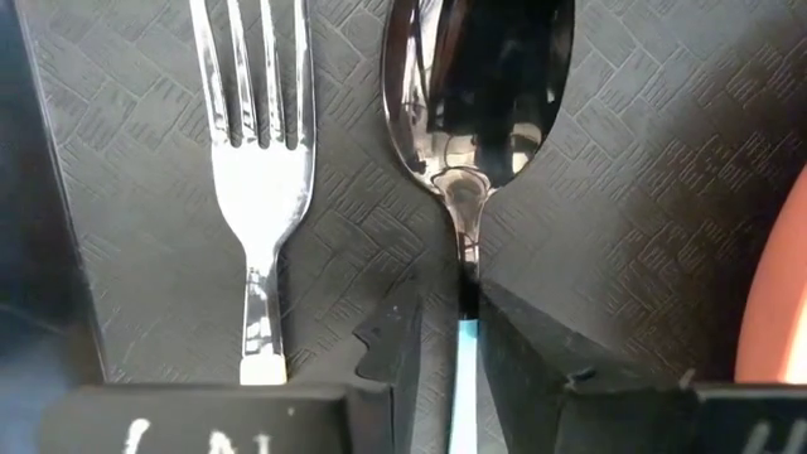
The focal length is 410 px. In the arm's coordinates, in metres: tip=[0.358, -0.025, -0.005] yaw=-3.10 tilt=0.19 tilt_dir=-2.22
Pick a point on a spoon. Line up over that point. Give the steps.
Spoon: at (473, 114)
Going straight down, the gripper lands at: (444, 302)
Offset right in the image: about 0.005 m
Offset up in the image: about 0.048 m
Image right, in the arm's axes = (cos(yaw), sin(yaw)) = (cos(-3.10), sin(-3.10)) = (-0.999, -0.042)
Image up, in the arm's axes = (-sin(yaw), cos(yaw)) = (0.042, -0.999)
Move = offset right * image right + offset up * image up = 0.005 * (-0.999, -0.042) + 0.048 * (0.042, -0.999) = (-0.003, -0.048) m
Goal = tip + move = (0.358, -0.025) + (-0.003, -0.048) = (0.355, -0.073) m
Distance to move = sqrt((-0.003)^2 + (-0.048)^2) = 0.048 m
Already lined up (within 0.02 m)? 0.048 >= 0.02, so no
